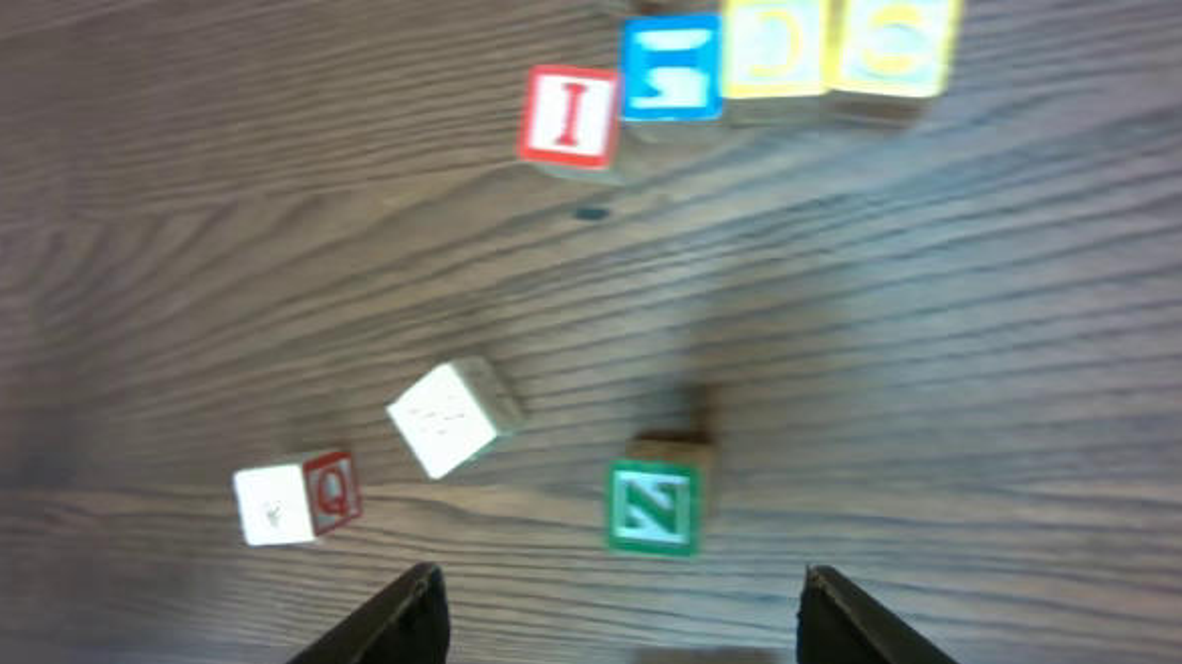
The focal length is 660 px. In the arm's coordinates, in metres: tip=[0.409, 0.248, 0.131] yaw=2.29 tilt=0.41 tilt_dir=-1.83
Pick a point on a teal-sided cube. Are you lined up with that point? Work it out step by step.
Teal-sided cube: pixel (658, 481)
Where the gripper would land: (714, 424)
Gap right in the image ≈ -0.014 m
Gap up in the image ≈ -0.013 m
Image right, in the arm's axes = (cos(yaw), sin(yaw)) = (cos(2.29), sin(2.29)) = (-0.659, 0.752)
Image up, in the arm's axes = (-sin(yaw), cos(yaw)) = (-0.752, -0.659)
Move = gap right · image right + gap up · image up = -0.014 · (-0.659, 0.752) + (-0.013) · (-0.752, -0.659) = (0.019, -0.002) m
Target = tip + move = (0.409, 0.248) + (0.019, -0.002) = (0.428, 0.246) m
Distance to move = √(0.019² + (-0.002)²) = 0.019 m
Lined up (within 0.02 m)? 0.019 < 0.02, so yes
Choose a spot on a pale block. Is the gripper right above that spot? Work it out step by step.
Pale block: pixel (456, 412)
Where the gripper would land: (714, 424)
Gap right in the image ≈ -0.084 m
Gap up in the image ≈ 0.006 m
Image right, in the arm's axes = (cos(yaw), sin(yaw)) = (cos(2.29), sin(2.29)) = (-0.659, 0.752)
Image up, in the arm's axes = (-sin(yaw), cos(yaw)) = (-0.752, -0.659)
Move = gap right · image right + gap up · image up = -0.084 · (-0.659, 0.752) + 0.006 · (-0.752, -0.659) = (0.051, -0.067) m
Target = tip + move = (0.409, 0.248) + (0.051, -0.067) = (0.460, 0.181) m
Distance to move = √(0.051² + (-0.067)²) = 0.084 m
Lined up (within 0.02 m)? 0.084 ≥ 0.02, so no
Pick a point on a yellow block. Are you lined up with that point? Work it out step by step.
Yellow block: pixel (892, 39)
Where the gripper would land: (714, 424)
Gap right in the image ≈ 0.048 m
Gap up in the image ≈ 0.114 m
Image right, in the arm's axes = (cos(yaw), sin(yaw)) = (cos(2.29), sin(2.29)) = (-0.659, 0.752)
Image up, in the arm's axes = (-sin(yaw), cos(yaw)) = (-0.752, -0.659)
Move = gap right · image right + gap up · image up = 0.048 · (-0.659, 0.752) + 0.114 · (-0.752, -0.659) = (-0.117, -0.039) m
Target = tip + move = (0.409, 0.248) + (-0.117, -0.039) = (0.292, 0.209) m
Distance to move = √((-0.117)² + (-0.039)²) = 0.123 m
Lined up (within 0.02 m)? 0.123 ≥ 0.02, so no
